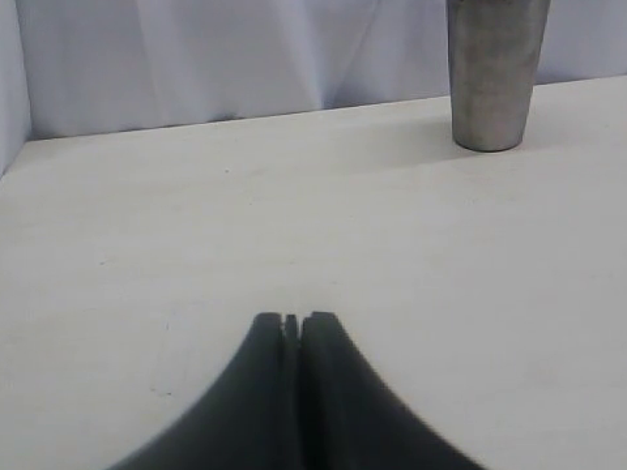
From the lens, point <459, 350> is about 37.7cm away.
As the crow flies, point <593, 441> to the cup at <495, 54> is 31.0cm.
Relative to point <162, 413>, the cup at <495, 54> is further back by 15.6cm.
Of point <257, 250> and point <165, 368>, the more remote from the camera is point <257, 250>.
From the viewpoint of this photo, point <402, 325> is 39.8cm away.
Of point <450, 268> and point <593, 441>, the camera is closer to point <593, 441>.
